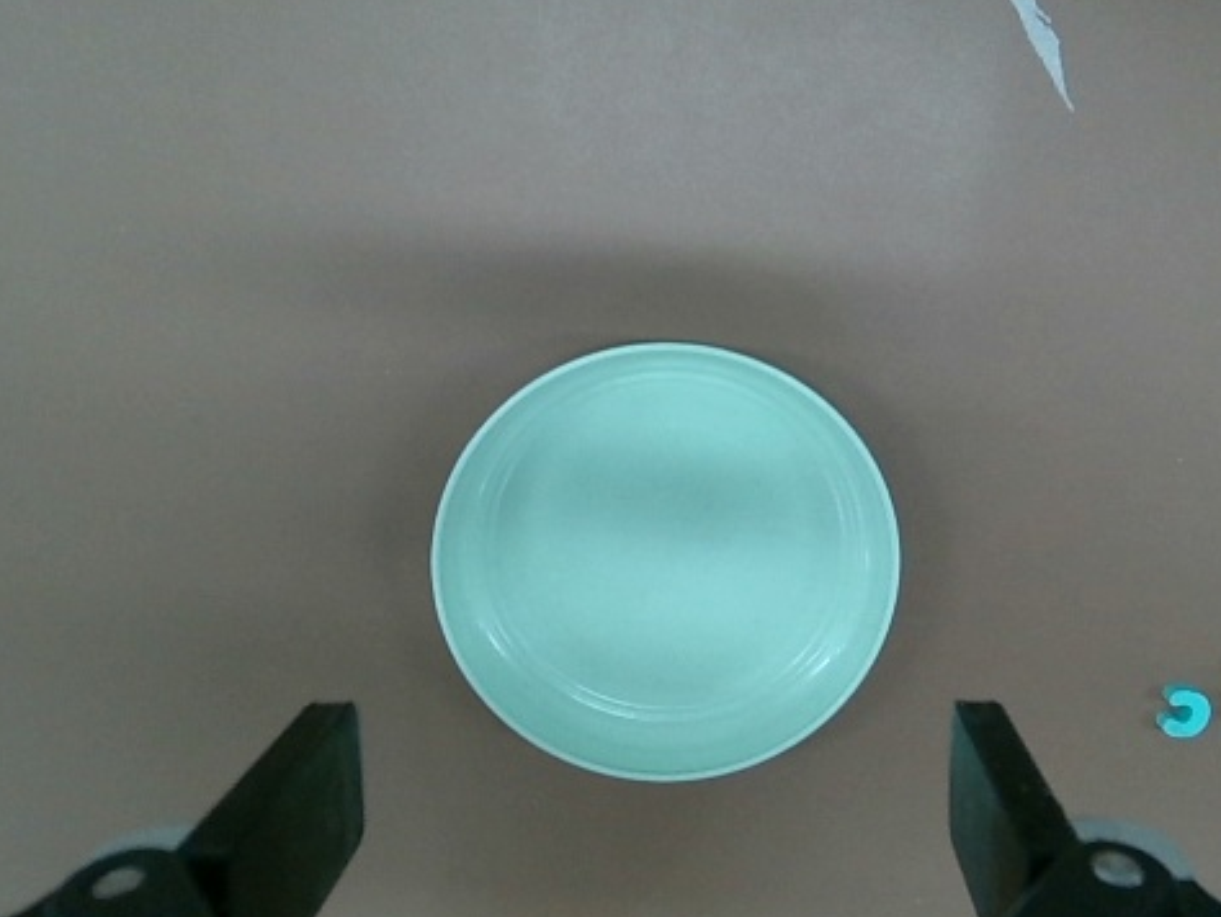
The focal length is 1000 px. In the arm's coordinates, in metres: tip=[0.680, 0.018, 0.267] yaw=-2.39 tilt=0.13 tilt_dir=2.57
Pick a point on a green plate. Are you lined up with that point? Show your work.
Green plate: at (665, 534)
Where the gripper would land: (677, 367)
Offset right in the image ≈ -0.007 m
Offset up in the image ≈ -0.078 m
Image right, in the arm's axes = (cos(yaw), sin(yaw)) = (cos(-2.39), sin(-2.39)) = (-0.731, -0.683)
Image up, in the arm's axes = (-sin(yaw), cos(yaw)) = (0.683, -0.731)
Move = offset right · image right + offset up · image up = -0.007 · (-0.731, -0.683) + (-0.078) · (0.683, -0.731) = (-0.048, 0.062) m
Goal = tip + move = (0.680, 0.018) + (-0.048, 0.062) = (0.632, 0.080) m
Distance to move = √((-0.048)² + 0.062²) = 0.078 m
Lined up (within 0.02 m)? 0.078 ≥ 0.02, so no
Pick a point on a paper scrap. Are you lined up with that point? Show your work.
Paper scrap: at (1036, 24)
Where the gripper would land: (677, 367)
Offset right in the image ≈ 0.152 m
Offset up in the image ≈ 0.138 m
Image right, in the arm's axes = (cos(yaw), sin(yaw)) = (cos(-2.39), sin(-2.39)) = (-0.731, -0.683)
Image up, in the arm's axes = (-sin(yaw), cos(yaw)) = (0.683, -0.731)
Move = offset right · image right + offset up · image up = 0.152 · (-0.731, -0.683) + 0.138 · (0.683, -0.731) = (-0.017, -0.205) m
Goal = tip + move = (0.680, 0.018) + (-0.017, -0.205) = (0.663, -0.187) m
Distance to move = √((-0.017)² + (-0.205)²) = 0.206 m
Lined up (within 0.02 m)? 0.206 ≥ 0.02, so no
